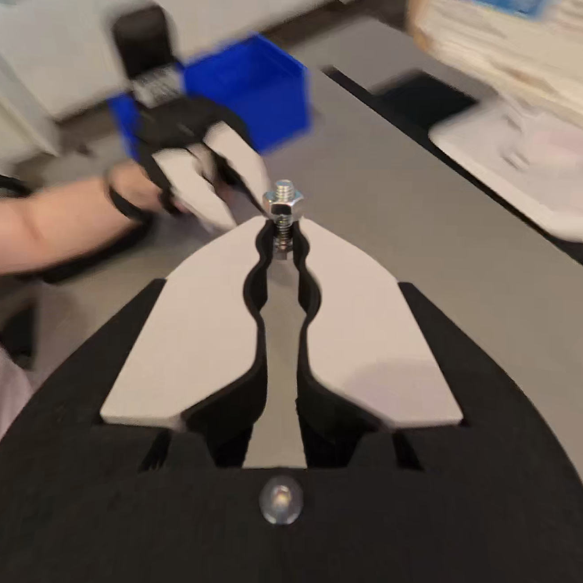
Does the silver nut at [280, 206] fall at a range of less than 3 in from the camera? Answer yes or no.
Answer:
no
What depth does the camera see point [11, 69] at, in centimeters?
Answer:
~215.8 cm
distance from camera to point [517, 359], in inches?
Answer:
~12.8 in
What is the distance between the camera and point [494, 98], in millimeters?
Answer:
~496 mm
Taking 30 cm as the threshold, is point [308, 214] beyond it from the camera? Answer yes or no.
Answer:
yes
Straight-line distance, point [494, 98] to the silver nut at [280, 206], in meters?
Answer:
~0.536 m
